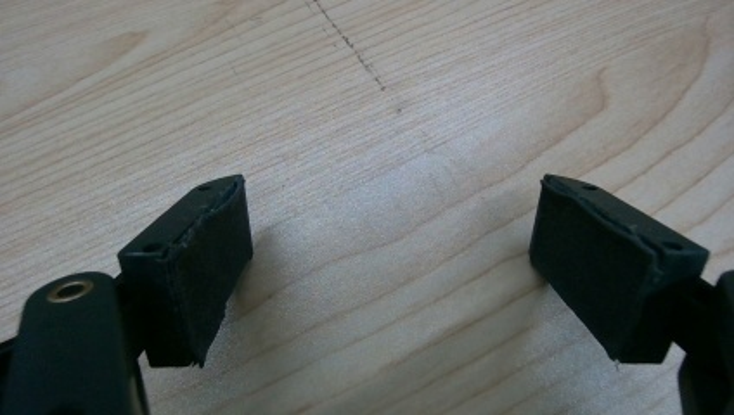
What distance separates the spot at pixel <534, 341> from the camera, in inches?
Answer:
4 inches
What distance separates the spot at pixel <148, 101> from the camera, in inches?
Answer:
5 inches
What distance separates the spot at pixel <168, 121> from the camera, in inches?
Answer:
5 inches
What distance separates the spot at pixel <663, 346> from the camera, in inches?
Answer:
3 inches
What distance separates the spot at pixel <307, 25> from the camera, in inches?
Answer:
5 inches
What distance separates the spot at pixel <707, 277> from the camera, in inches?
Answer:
4 inches
